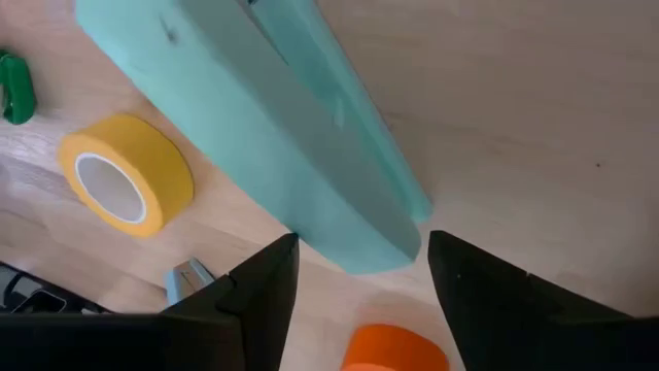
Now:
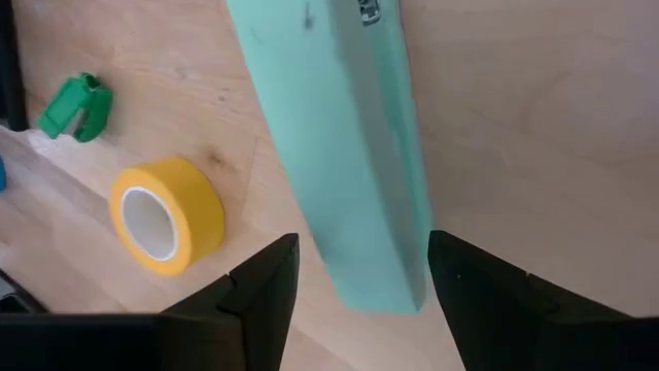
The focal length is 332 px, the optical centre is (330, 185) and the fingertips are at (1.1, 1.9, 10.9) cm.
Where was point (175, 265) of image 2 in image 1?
[149, 227]
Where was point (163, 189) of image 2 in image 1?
[112, 151]
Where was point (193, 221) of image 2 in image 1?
[153, 181]
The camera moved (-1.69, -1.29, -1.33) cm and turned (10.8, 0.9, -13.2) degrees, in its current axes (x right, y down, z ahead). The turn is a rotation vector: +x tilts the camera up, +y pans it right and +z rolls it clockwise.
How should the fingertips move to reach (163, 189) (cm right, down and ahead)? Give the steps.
Same point in image 1: (112, 151)
Lens distortion: small
Without the rotation = (112, 151) rotated by (-10.8, -0.9, 13.2) degrees = (114, 164)
Shift in x = 114 - 163 = -49 px
Pixels from centre = 114 - 330 = -216 px
Depth = (focal length * move right - pixels from centre * move ahead) / shift = (332 * (-1.69) - (-216) * (-1.33)) / (-49) = (-561.08 - 287.28) / (-49) = -848.36 / (-49) = 17.3 cm
Right of the camera = (x - centre x) * depth / focal length = (163 - 330) * 17.3 / 332 = -8.7 cm
Down from the camera = (y - centre y) * depth / focal length = (189 - 185) * 17.3 / 332 = 0.2 cm
Offset = (right, down, depth) - fingertips = (-8.7, 0.2, 17.3) - (1.1, 1.9, 10.9) = (-9.8, -1.7, 6.4) cm
Between the fingers? no
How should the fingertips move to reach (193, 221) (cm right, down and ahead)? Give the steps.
Same point in image 1: (153, 181)
Lens distortion: small
Without the rotation = (153, 181) rotated by (-10.8, -0.9, 13.2) degrees = (144, 202)
Shift in x = 144 - 193 = -49 px
Pixels from centre = 144 - 330 = -186 px
Depth = (focal length * move right - pixels from centre * move ahead) / shift = (332 * (-1.69) - (-186) * (-1.33)) / (-49) = (-561.08 - 247.38) / (-49) = -808.46 / (-49) = 16.5 cm
Right of the camera = (x - centre x) * depth / focal length = (193 - 330) * 16.5 / 332 = -6.8 cm
Down from the camera = (y - centre y) * depth / focal length = (221 - 185) * 16.5 / 332 = 1.8 cm
Offset = (right, down, depth) - fingertips = (-6.8, 1.8, 16.5) - (1.1, 1.9, 10.9) = (-7.9, -0.1, 5.6) cm
Between the fingers? no
